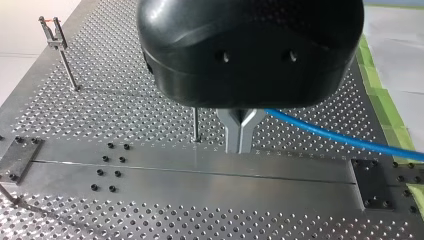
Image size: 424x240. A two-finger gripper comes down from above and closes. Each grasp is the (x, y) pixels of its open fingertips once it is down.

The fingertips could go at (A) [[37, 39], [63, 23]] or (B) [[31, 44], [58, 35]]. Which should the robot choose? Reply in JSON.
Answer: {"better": "A", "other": "finger_hits_object"}

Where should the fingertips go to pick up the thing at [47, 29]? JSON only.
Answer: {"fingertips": [[30, 29], [71, 35]]}

